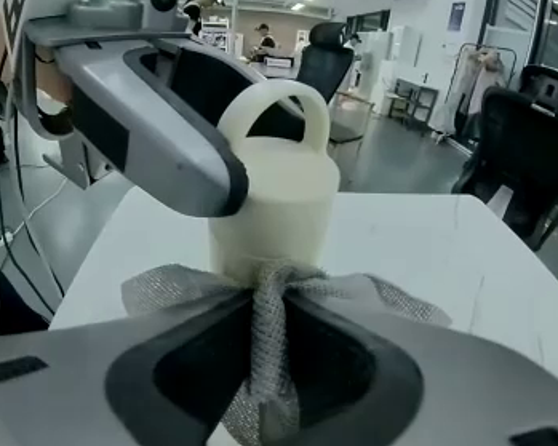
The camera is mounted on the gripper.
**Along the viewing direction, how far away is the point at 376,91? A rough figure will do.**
382 centimeters, roughly.

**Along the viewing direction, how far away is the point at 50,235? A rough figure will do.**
110 centimeters, roughly.

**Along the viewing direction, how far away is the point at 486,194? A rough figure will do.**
89 centimeters, roughly.

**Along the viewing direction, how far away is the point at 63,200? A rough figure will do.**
131 centimeters, roughly.

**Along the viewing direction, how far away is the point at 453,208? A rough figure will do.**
42 centimeters, roughly.

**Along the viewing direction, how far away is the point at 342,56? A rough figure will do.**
106 centimeters, roughly.

